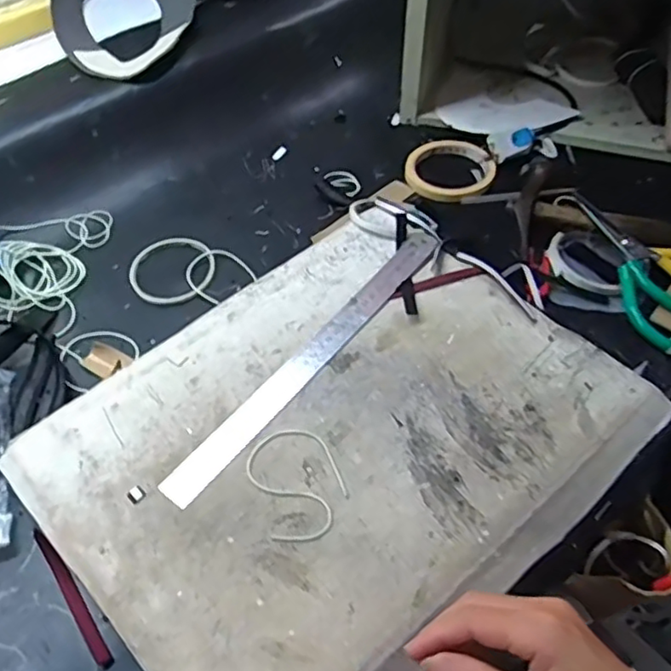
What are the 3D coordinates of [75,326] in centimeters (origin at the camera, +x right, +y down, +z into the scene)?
(-24.1, -0.8, 55.6)

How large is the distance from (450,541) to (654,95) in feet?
1.862

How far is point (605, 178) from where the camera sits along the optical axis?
0.705 meters

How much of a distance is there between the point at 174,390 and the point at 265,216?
0.244 meters

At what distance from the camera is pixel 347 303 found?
0.536 meters

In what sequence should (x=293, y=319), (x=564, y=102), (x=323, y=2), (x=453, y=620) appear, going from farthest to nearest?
(x=323, y=2) > (x=564, y=102) > (x=293, y=319) > (x=453, y=620)

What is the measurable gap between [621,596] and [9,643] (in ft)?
1.462

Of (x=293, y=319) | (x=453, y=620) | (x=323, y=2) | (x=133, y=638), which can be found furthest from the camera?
(x=323, y=2)

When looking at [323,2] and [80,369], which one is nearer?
[80,369]

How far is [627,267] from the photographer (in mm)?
563

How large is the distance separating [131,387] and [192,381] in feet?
0.158

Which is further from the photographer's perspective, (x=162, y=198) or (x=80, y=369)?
(x=162, y=198)

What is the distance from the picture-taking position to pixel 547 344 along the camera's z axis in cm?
50.7

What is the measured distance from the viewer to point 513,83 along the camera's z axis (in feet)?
2.536

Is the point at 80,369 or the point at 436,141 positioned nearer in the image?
the point at 80,369

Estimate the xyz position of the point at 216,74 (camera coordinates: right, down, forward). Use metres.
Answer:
(-0.140, -0.305, 0.733)

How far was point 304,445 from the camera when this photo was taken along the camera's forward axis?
0.451 m

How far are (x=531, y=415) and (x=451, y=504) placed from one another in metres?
0.095

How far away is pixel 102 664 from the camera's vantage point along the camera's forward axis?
1.240 ft

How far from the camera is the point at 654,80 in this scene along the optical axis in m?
0.711

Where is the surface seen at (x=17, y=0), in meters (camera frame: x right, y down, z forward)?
(-0.393, -0.412, 0.760)

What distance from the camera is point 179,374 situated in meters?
0.492

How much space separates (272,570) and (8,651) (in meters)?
0.185
